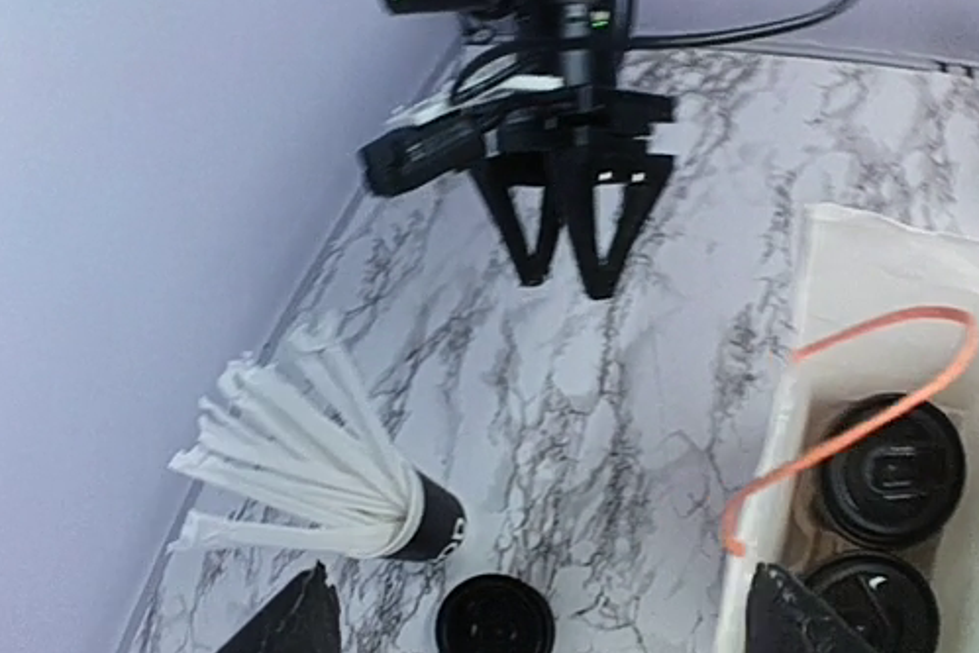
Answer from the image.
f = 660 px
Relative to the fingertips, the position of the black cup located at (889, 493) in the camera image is higher.
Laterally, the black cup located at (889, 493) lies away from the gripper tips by 7.3 inches to the right.
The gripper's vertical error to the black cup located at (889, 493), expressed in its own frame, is 5.9 inches down.
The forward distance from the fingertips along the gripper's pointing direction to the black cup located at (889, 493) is 6.4 inches.
